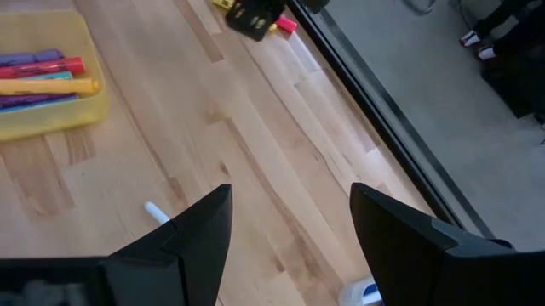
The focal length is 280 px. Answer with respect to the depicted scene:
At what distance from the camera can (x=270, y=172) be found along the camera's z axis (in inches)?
15.69

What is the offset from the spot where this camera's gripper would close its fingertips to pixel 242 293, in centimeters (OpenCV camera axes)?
(-4.4, 15.0, 21.8)

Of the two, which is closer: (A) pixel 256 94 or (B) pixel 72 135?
(B) pixel 72 135

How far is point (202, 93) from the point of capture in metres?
0.413

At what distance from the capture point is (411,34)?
212.5 cm

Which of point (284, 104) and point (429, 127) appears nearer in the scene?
point (284, 104)

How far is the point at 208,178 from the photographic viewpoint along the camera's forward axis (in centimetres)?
36.7

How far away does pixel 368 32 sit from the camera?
6.470 feet

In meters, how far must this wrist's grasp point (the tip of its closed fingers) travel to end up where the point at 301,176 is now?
0.304

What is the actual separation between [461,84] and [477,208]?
97.0cm

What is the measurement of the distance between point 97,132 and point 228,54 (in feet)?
0.750

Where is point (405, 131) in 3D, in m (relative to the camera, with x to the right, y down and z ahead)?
(0.834, -0.125, 1.707)

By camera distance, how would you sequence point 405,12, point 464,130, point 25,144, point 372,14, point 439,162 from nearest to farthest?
point 25,144 < point 439,162 < point 464,130 < point 372,14 < point 405,12

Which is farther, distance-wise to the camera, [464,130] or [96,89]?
[464,130]

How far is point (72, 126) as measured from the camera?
0.336m

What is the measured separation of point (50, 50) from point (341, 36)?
5.951 ft

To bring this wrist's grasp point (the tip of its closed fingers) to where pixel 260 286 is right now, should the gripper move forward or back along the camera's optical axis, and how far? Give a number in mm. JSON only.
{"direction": "forward", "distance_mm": 227}

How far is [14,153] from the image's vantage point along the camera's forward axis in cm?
30.9

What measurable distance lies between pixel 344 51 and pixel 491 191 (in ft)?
4.236

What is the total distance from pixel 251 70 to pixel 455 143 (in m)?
1.829

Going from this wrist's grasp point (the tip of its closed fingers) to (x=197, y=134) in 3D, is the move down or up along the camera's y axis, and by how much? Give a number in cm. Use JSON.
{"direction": "up", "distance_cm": 4.2}

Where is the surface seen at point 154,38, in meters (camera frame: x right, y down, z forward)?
(-0.179, -0.174, 0.424)

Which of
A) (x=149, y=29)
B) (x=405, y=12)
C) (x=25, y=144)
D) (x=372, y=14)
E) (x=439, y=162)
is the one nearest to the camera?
(x=25, y=144)

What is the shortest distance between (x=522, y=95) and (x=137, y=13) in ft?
8.685

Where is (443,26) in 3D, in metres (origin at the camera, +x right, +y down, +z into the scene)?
(1.448, -1.049, 2.303)

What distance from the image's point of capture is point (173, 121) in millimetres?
382

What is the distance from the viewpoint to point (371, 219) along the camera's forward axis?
0.089 m
